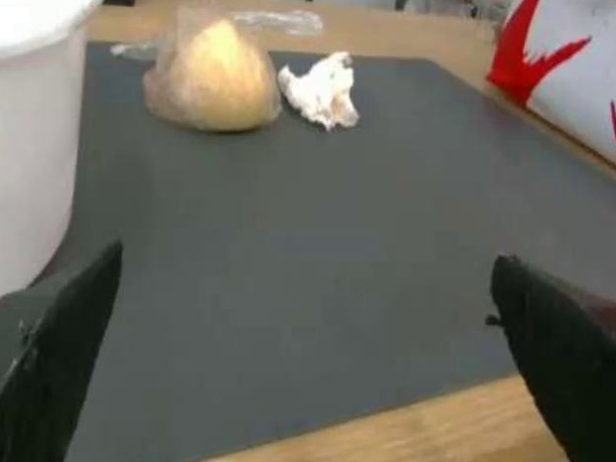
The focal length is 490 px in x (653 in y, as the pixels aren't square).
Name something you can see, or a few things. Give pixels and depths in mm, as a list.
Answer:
- mat (308, 240): 274 mm

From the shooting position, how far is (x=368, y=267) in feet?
0.871

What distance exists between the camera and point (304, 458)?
6.68 inches

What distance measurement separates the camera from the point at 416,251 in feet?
0.941

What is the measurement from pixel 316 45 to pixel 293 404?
45.6 centimetres

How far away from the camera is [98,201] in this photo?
26.3 centimetres

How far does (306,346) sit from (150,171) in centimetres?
14.7

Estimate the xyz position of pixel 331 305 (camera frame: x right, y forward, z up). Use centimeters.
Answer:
(1.1, 23.6, -2.7)

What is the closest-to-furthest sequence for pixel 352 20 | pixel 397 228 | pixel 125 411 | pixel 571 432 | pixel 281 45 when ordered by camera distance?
pixel 571 432 → pixel 125 411 → pixel 397 228 → pixel 281 45 → pixel 352 20

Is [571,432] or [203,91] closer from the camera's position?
[571,432]

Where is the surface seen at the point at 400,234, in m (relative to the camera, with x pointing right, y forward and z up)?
(0.055, 0.299, -0.002)

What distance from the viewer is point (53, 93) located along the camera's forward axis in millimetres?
176

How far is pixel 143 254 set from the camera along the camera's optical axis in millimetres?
237

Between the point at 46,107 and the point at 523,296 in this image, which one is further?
the point at 46,107

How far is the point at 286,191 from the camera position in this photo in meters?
0.311

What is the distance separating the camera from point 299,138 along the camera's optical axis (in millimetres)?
375

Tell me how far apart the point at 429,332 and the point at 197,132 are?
20.1 centimetres

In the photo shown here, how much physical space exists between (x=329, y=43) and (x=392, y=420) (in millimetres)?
470
